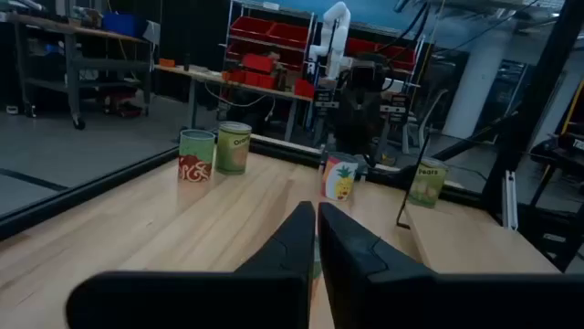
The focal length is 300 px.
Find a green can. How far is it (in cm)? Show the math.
Location: (424, 191)
Edges: (414, 178), (441, 187)
Apparent size = sqrt((441 - 414)**2 + (187 - 178)**2) = 28 px
True size ~ 6.3 cm
Depth = focal length * true size / apparent size = 300 * 6.3 / 28 = 67.5 cm
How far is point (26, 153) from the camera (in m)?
2.466
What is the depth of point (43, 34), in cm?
342.8
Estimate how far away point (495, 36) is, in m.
3.831
